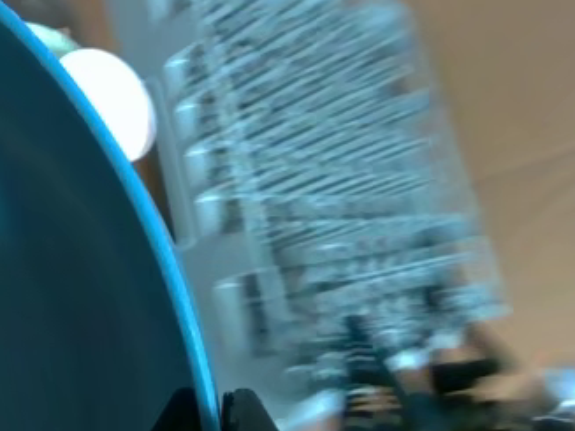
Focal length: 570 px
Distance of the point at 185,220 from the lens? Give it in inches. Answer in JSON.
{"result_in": 18.1}

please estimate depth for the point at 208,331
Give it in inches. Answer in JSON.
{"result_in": 17.8}

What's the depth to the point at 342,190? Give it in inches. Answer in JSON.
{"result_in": 26.9}

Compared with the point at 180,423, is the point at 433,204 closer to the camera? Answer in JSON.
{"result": false}

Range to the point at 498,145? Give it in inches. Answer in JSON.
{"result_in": 34.5}

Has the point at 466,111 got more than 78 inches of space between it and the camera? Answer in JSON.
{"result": false}

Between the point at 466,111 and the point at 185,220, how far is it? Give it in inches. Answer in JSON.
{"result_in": 22.8}

